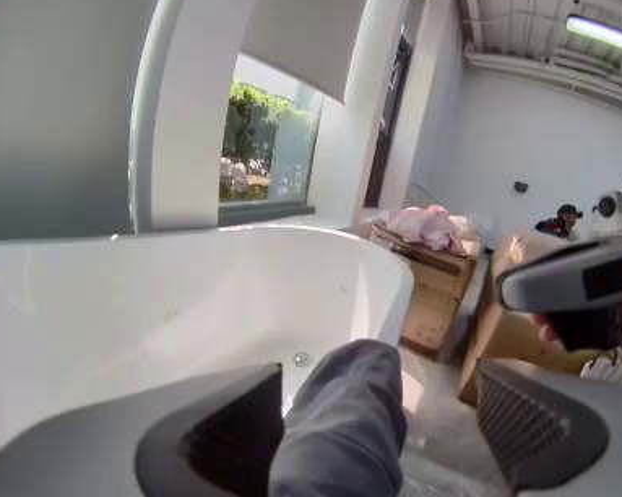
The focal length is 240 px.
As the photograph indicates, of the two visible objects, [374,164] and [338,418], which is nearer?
[338,418]

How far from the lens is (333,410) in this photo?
0.204 m

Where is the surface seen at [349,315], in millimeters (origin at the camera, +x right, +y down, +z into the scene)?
(131, 239, 837)

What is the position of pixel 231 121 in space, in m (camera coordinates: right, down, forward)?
(-0.368, -0.550, 1.024)

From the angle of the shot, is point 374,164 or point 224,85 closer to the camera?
point 224,85

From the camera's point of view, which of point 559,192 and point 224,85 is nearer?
point 224,85

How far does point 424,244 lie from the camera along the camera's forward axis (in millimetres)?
876

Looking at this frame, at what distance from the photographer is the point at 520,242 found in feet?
2.739

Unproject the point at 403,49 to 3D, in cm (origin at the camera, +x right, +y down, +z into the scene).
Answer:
(65.5, -164.0, 155.7)

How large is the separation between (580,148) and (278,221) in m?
3.457

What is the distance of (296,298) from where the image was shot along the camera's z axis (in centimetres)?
91.0

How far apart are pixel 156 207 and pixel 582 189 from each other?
3784mm

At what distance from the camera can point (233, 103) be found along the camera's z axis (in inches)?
39.07

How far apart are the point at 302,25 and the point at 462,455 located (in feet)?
5.633

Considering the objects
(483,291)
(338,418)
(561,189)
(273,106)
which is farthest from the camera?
(561,189)

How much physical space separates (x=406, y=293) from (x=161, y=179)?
65.7cm

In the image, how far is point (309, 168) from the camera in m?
1.468

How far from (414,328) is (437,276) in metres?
0.288

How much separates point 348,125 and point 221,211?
0.795 metres

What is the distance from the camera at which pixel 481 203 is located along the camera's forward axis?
2570mm

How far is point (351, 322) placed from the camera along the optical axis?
82.4cm

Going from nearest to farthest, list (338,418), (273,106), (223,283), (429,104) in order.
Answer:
(338,418) → (223,283) → (273,106) → (429,104)

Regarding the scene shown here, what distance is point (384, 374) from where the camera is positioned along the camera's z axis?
0.253 meters
